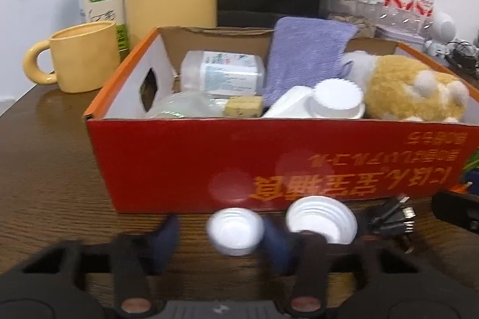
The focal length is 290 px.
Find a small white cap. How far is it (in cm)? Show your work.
Pixel: (235, 231)
Edge pixels: (235, 207), (235, 256)
Apparent size = 256 − 207 = 49 px
Physical size ≈ 2.8 cm
Distance from the camera = focal length × physical size / apparent size = 290 × 2.8 / 49 = 16.6 cm
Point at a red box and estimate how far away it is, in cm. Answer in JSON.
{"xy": [301, 162], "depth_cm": 15.2}
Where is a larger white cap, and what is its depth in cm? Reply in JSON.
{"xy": [321, 224], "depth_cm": 14.8}
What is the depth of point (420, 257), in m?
0.14
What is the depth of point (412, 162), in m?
0.16
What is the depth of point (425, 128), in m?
0.14
